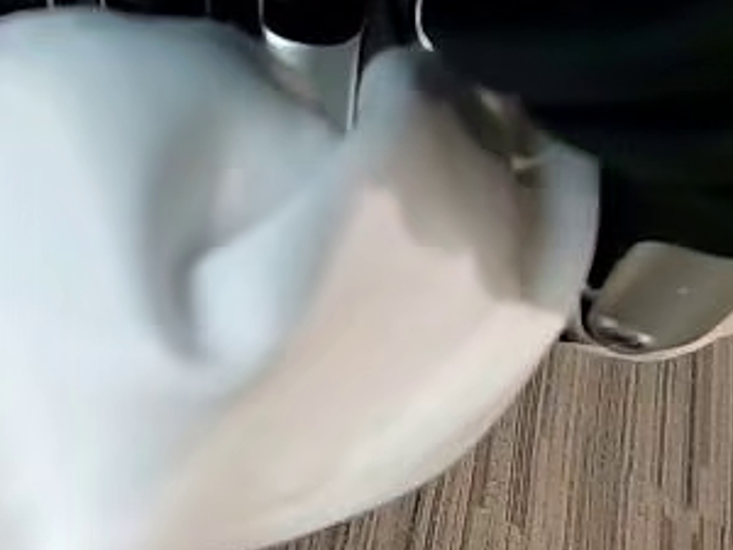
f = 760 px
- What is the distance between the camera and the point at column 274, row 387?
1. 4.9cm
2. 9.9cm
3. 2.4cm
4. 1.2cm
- 2
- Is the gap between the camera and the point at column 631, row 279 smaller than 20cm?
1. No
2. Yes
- 2
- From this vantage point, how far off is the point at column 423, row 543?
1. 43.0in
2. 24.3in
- 1
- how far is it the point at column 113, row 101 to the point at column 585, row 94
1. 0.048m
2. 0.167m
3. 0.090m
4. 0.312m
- 1
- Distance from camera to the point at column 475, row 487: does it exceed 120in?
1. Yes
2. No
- 2
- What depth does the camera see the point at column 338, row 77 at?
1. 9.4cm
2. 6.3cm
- 1
